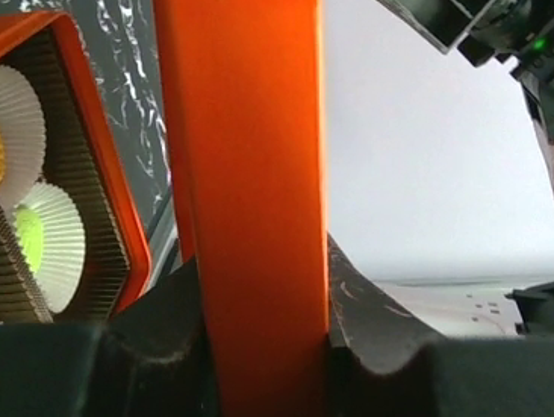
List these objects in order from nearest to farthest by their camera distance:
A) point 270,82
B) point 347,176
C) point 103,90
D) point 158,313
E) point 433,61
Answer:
1. point 270,82
2. point 158,313
3. point 103,90
4. point 433,61
5. point 347,176

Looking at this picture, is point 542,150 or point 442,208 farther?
point 442,208

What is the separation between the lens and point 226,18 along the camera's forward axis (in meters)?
0.063

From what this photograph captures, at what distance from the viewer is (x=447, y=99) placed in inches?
29.31

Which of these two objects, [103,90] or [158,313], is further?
[103,90]

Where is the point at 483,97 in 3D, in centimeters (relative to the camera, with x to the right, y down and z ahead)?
(26.3, -14.1, 73.7)

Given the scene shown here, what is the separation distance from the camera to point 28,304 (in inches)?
12.29

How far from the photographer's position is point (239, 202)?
7.3 cm

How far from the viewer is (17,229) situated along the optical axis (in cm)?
33.6

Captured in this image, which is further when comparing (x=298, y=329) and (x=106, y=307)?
(x=106, y=307)

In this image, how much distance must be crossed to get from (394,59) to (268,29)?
2.285ft

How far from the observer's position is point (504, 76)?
2.357ft

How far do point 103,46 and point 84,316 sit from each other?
23.7 centimetres

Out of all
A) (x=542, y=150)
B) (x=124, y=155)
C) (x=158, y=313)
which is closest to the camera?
(x=158, y=313)

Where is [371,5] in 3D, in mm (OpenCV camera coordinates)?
(113, -243, 687)

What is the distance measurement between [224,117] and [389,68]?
700 millimetres

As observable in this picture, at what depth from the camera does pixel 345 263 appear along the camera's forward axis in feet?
0.367

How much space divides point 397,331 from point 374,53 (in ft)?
2.245

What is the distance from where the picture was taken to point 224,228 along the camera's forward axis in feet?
0.243

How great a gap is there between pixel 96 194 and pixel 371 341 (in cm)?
34.4

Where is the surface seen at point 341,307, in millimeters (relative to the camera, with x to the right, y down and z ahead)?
(10, 15, 91)

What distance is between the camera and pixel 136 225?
41.7cm

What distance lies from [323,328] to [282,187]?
0.070 ft
